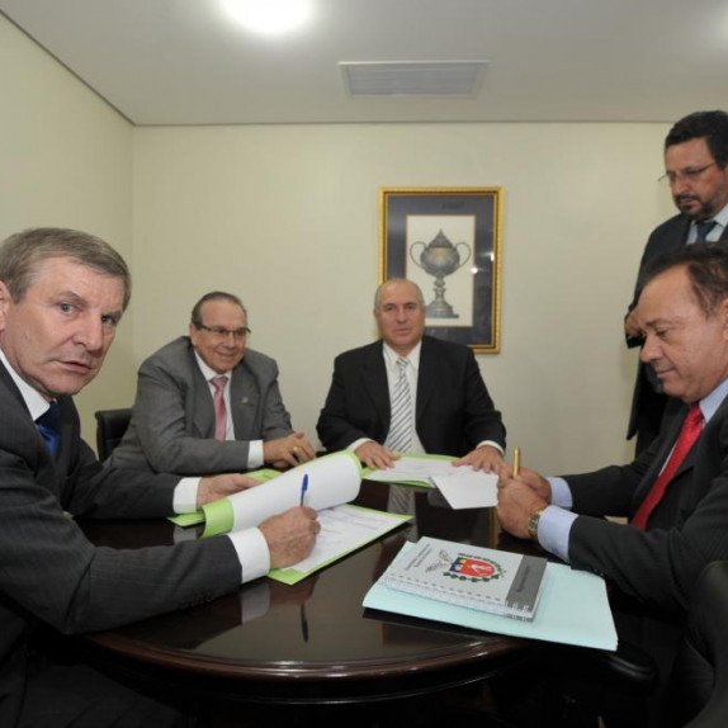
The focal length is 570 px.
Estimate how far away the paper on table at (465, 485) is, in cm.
166.7
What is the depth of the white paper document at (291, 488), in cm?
130.6
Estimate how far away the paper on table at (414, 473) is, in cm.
191.0
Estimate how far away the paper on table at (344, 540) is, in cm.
127.5
